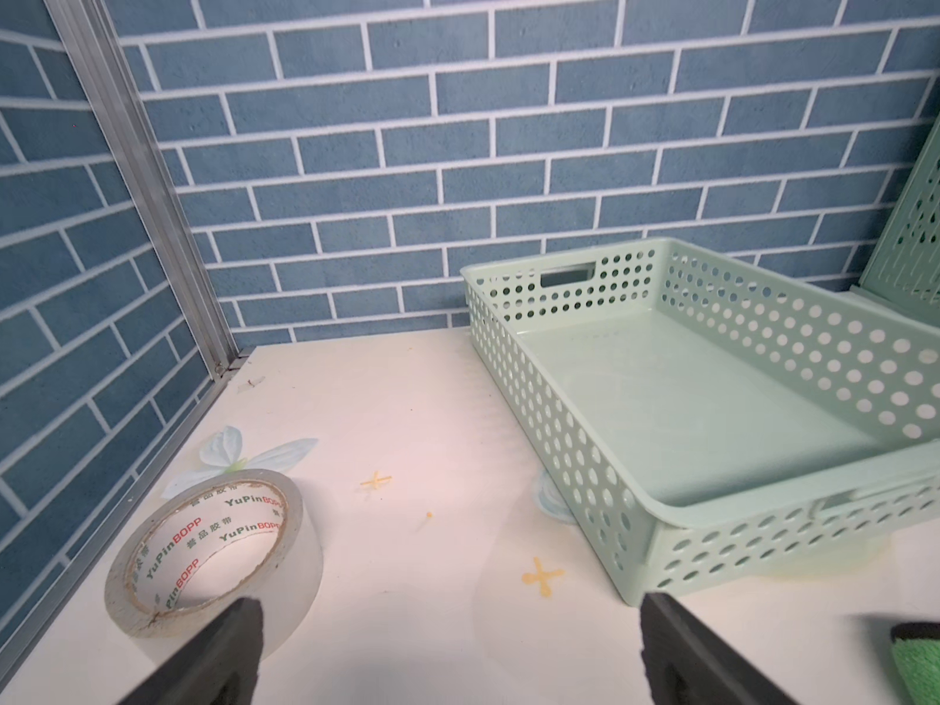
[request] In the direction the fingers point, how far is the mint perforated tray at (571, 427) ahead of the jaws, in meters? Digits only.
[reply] 0.118
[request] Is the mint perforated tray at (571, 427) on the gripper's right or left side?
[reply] right
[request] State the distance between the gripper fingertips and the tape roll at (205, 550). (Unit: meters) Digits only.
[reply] 0.235
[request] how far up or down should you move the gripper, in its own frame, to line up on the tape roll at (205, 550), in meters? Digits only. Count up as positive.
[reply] -0.126
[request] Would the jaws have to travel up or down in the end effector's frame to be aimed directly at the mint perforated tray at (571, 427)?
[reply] down
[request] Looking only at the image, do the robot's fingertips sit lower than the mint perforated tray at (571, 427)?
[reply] yes
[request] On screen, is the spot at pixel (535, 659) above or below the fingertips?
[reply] below
